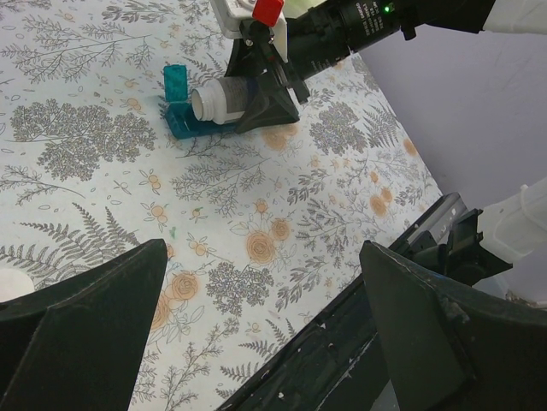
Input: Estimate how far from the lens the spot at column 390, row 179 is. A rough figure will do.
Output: In this image, the depth of the spot at column 390, row 179 is roughly 0.62 m.
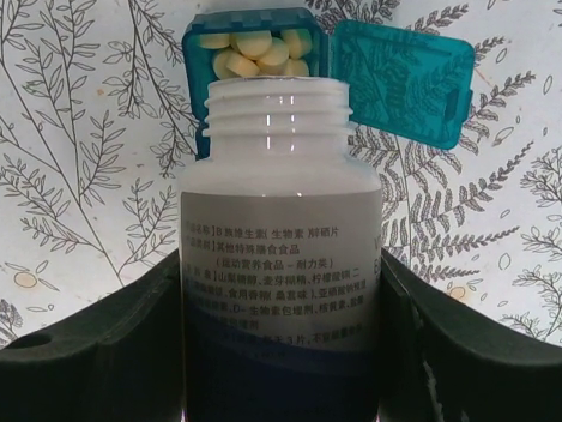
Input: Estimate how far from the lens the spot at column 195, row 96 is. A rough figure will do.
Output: In this image, the depth of the spot at column 195, row 96 is roughly 0.14 m.
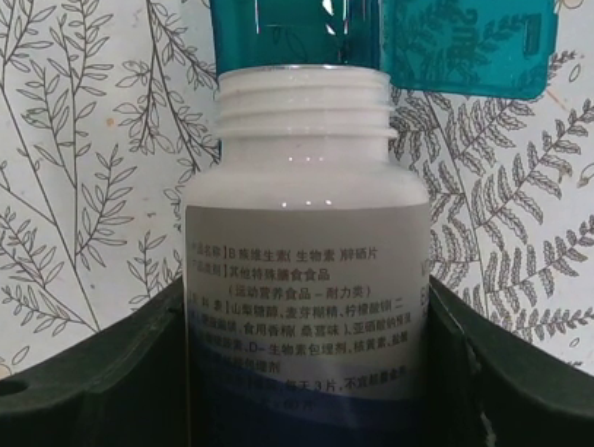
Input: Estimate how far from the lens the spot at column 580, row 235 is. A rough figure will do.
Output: In this image, the depth of the spot at column 580, row 235 is roughly 0.18 m.
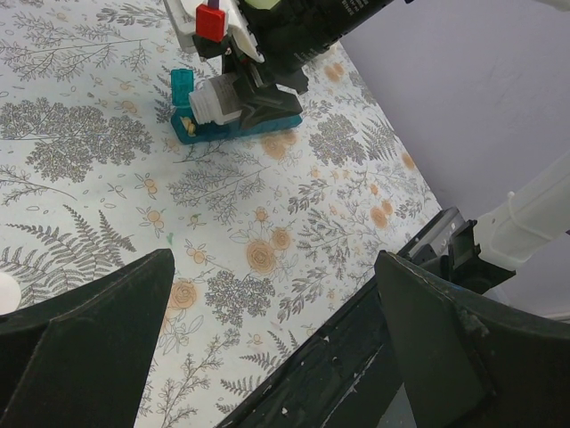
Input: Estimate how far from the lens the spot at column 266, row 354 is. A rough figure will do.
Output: In this image, the depth of the spot at column 266, row 354 is roughly 0.36 m.
